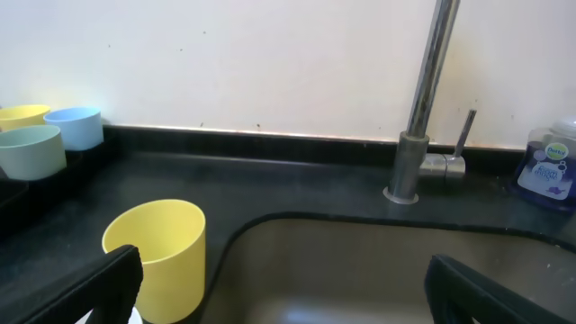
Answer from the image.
the soap bottle seen at column 549, row 166 camera distance (centimetres)	39
farther from lens, point column 460, row 39 or the tap seen at column 423, row 118	point column 460, row 39
point column 175, row 69 depth (from camera) (centimetres)	47
point column 308, row 136 minus point column 85, row 293 depth (centimetres)	42
nearer the camera, point column 396, row 170 or point column 164, row 114	point column 396, row 170
the tap seen at column 423, row 118 → the soap bottle seen at column 549, row 166 length (centimetres)	20
distance between point column 308, row 136 and point column 396, row 170 (centimetres)	16
sensor-to-point column 193, row 283 distance (centimetres)	23
